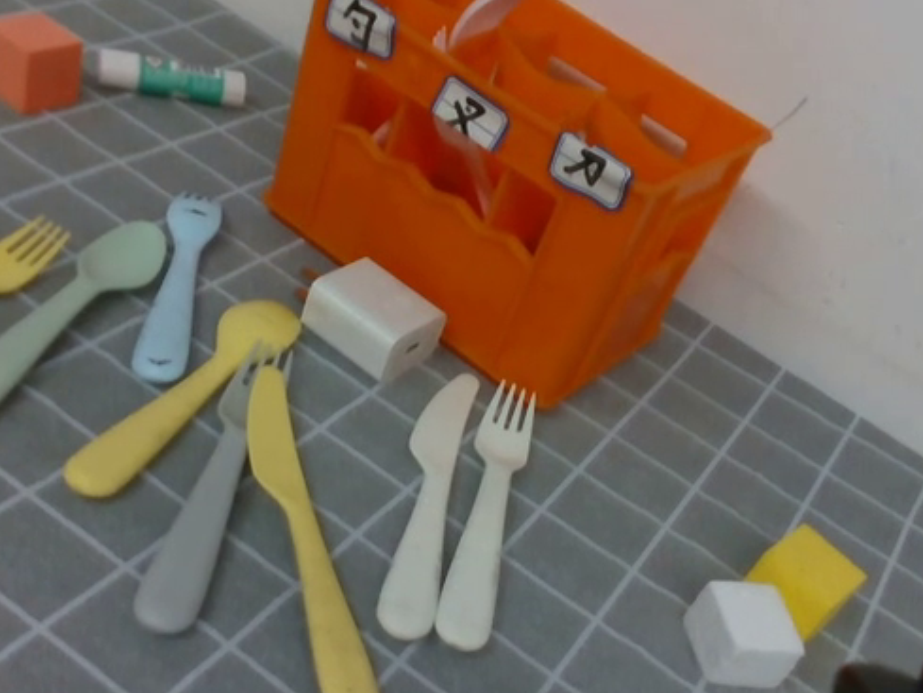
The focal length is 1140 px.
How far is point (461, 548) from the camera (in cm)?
45.5
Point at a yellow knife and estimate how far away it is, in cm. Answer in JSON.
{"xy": [340, 659], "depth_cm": 39.3}
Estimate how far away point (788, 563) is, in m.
0.473
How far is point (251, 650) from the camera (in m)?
0.396
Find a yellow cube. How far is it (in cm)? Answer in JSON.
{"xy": [814, 576], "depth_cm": 47.2}
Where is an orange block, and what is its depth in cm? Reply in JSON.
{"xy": [34, 57], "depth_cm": 56.6}
